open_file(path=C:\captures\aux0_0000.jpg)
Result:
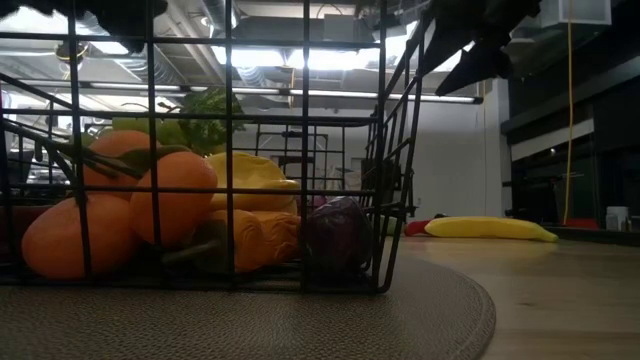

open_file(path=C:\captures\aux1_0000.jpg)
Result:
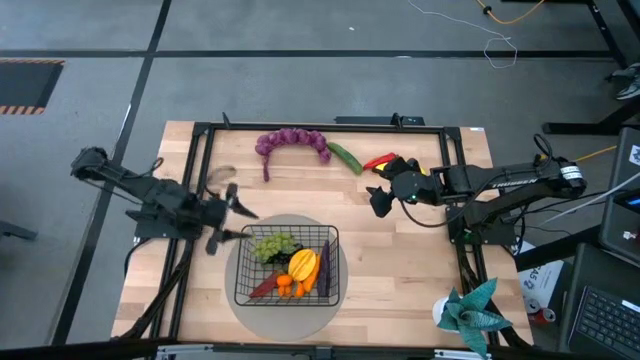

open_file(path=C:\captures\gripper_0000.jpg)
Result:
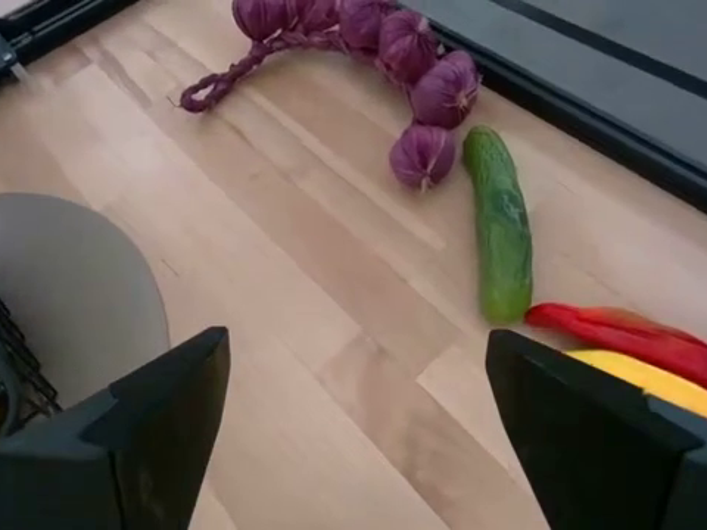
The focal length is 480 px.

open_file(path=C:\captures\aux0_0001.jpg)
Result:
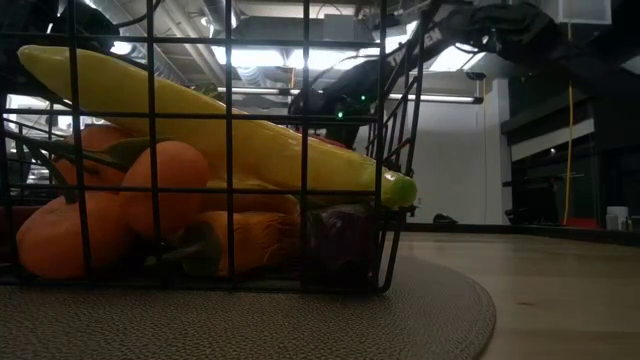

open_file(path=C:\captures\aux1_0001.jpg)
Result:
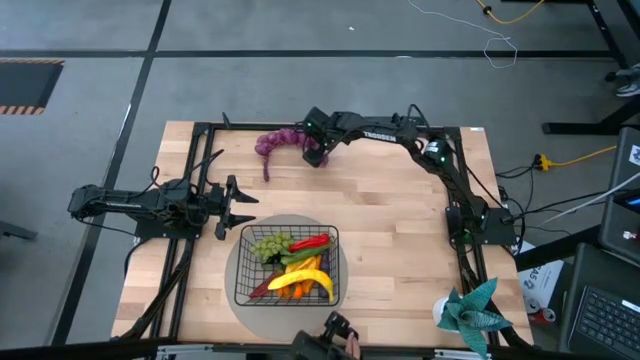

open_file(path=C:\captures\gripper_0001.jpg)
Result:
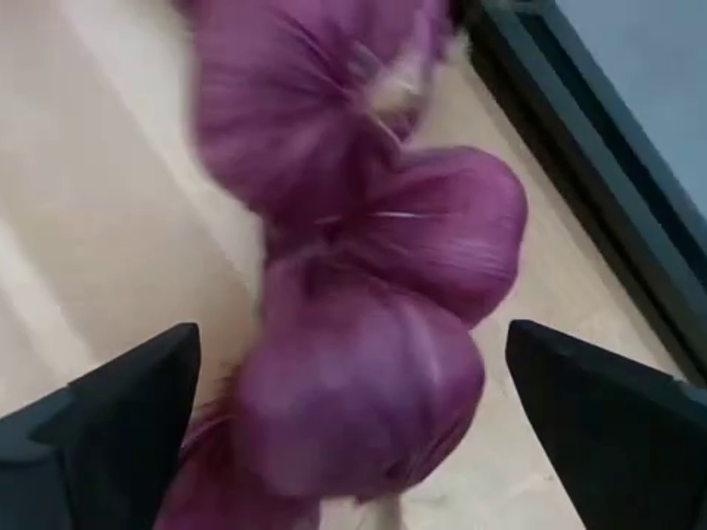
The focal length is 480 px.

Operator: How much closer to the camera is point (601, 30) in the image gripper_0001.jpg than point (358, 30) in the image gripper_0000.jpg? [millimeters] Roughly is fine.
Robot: 235 mm
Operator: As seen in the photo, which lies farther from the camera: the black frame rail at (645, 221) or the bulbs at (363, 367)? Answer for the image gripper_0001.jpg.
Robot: the black frame rail
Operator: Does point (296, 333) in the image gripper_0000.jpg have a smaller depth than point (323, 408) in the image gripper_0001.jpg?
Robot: nope
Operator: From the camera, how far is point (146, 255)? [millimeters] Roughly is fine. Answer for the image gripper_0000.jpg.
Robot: around 372 mm
